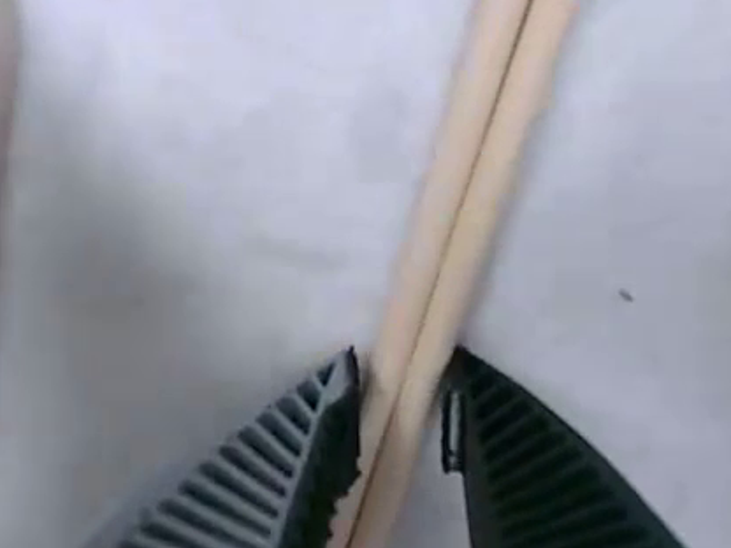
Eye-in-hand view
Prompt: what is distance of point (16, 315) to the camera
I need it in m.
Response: It's about 0.125 m away.

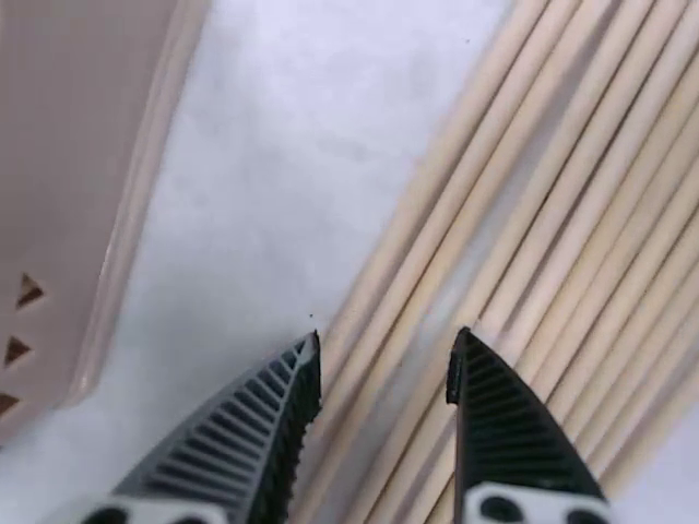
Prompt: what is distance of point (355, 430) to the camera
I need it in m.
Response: It's about 0.145 m away.

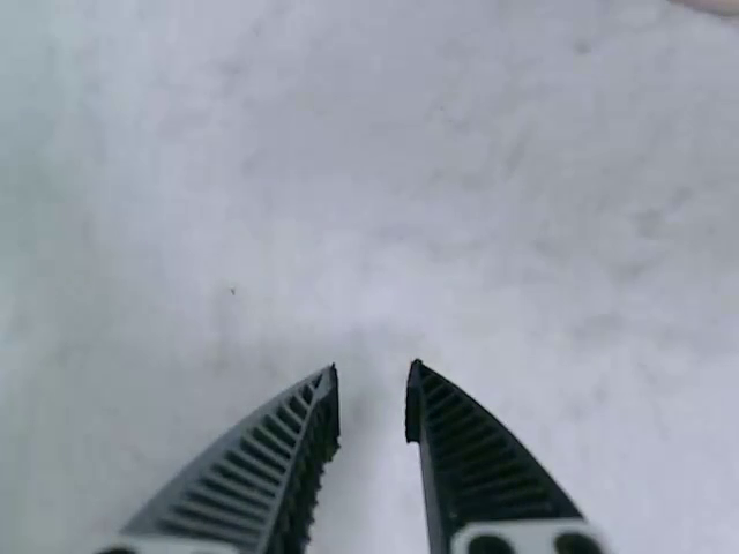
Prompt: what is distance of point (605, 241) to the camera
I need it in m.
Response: It's about 0.137 m away.

